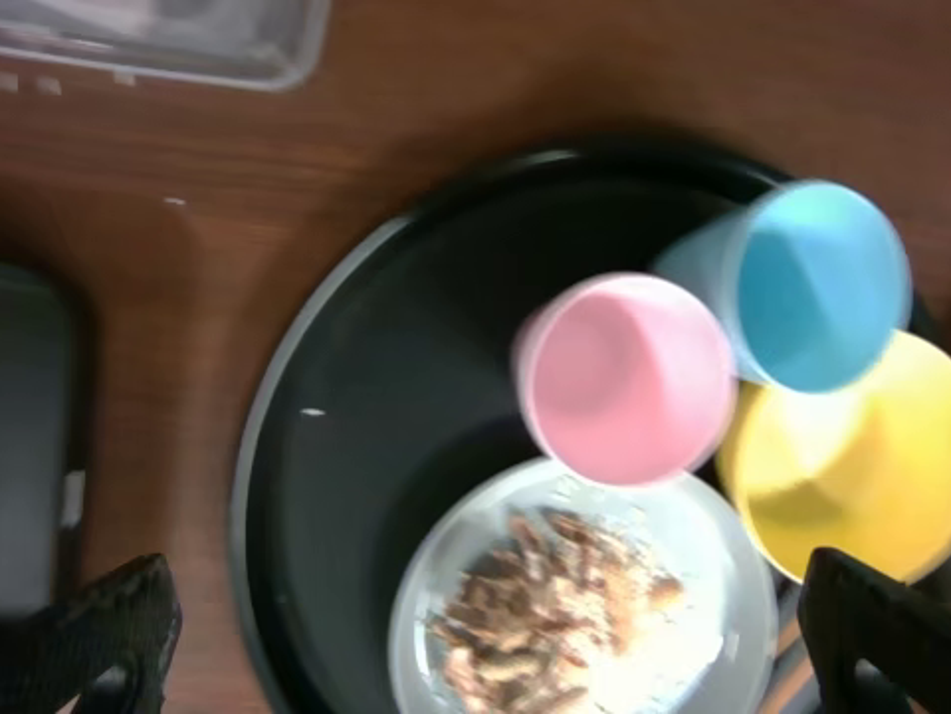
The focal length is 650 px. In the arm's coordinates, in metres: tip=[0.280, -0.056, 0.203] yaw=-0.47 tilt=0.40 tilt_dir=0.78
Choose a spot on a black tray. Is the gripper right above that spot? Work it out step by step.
Black tray: at (385, 425)
Where the gripper would land: (434, 395)
Offset right in the picture ≈ -0.023 m
Offset up in the picture ≈ -0.014 m
Picture right, in the arm's axes = (cos(yaw), sin(yaw)) = (cos(-0.47), sin(-0.47)) = (0.892, -0.453)
Picture up, in the arm's axes = (-sin(yaw), cos(yaw)) = (0.453, 0.892)
Move = offset right * picture right + offset up * picture up = -0.023 * (0.892, -0.453) + (-0.014) * (0.453, 0.892) = (-0.027, -0.002) m
Goal = tip + move = (0.280, -0.056) + (-0.027, -0.002) = (0.253, -0.058) m
Distance to move = sqrt((-0.027)^2 + (-0.002)^2) = 0.027 m
Lined up (within 0.02 m)? 0.027 >= 0.02, so no
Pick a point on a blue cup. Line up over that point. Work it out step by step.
Blue cup: at (795, 266)
Where the gripper would land: (434, 395)
Offset right in the picture ≈ 0.144 m
Offset up in the picture ≈ 0.059 m
Picture right, in the arm's axes = (cos(yaw), sin(yaw)) = (cos(-0.47), sin(-0.47)) = (0.892, -0.453)
Picture up, in the arm's axes = (-sin(yaw), cos(yaw)) = (0.453, 0.892)
Move = offset right * picture right + offset up * picture up = 0.144 * (0.892, -0.453) + 0.059 * (0.453, 0.892) = (0.155, -0.013) m
Goal = tip + move = (0.280, -0.056) + (0.155, -0.013) = (0.435, -0.069) m
Distance to move = sqrt(0.155^2 + (-0.013)^2) = 0.156 m
Lined up to begin with (within 0.02 m)? 0.156 >= 0.02, so no
